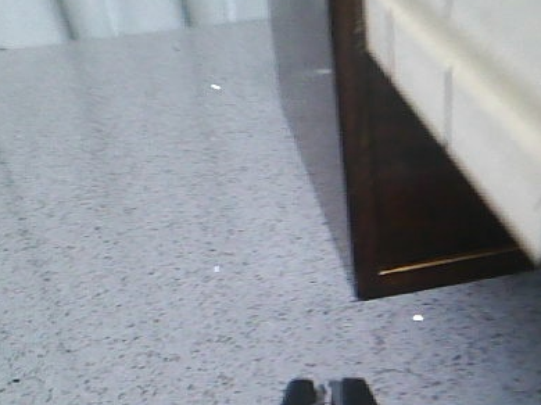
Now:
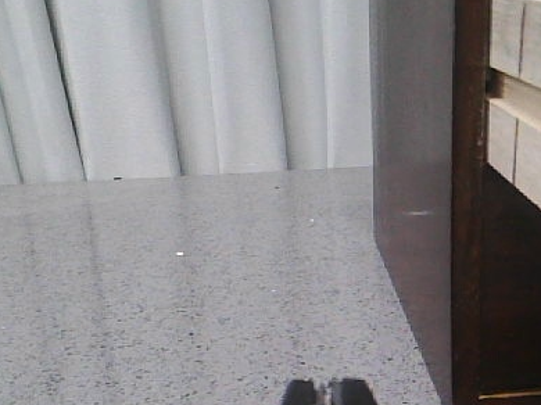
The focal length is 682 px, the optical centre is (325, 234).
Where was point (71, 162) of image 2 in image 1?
out of view
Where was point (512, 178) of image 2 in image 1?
[390, 70]
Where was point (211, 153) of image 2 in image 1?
[102, 13]
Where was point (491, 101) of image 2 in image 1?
out of view
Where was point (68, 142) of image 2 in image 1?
out of view
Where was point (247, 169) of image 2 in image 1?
[144, 29]
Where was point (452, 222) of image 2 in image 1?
[340, 111]
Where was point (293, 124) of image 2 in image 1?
out of view
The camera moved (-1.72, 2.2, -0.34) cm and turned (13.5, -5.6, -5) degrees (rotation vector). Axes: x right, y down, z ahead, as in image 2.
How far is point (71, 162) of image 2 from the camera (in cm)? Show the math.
Same point in image 1: out of view, so can't triangulate
Depth ≈ 77.5 cm
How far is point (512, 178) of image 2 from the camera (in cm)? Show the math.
Same point in image 1: (390, 70)
Lens distortion: small
Corrected for the turn = (390, 70) rotated by (-13.5, 5.6, 5) degrees = (463, 242)
Shift in y = 242 - 178 = 64 px
Pixels from centre = 242 - 234 = 8 px
Depth = (focal length · move down - pixels from centre · move ahead) / shift = (682 · 2.2 - 8 · (-0.34)) / 64 = (1500.4 - (-2.72)) / 64 = 1503.12 / 64 = 23.5 cm
